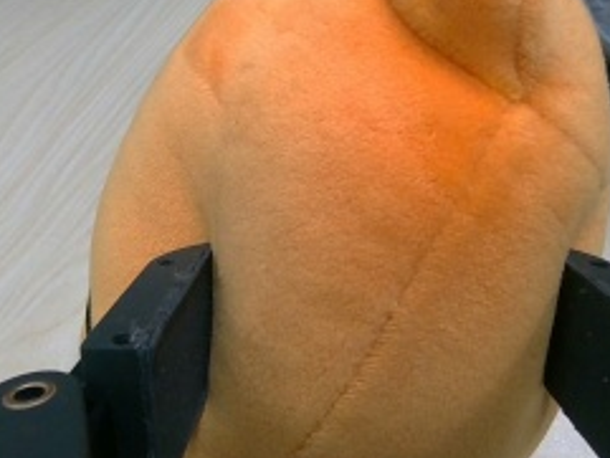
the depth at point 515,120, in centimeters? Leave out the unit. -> 7.9
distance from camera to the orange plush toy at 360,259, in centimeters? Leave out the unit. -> 8.0
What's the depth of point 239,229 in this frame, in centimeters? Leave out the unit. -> 8.7
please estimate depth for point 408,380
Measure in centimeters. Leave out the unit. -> 8.0
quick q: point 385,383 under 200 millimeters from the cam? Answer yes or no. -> Yes.
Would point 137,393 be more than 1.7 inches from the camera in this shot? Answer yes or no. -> Yes.
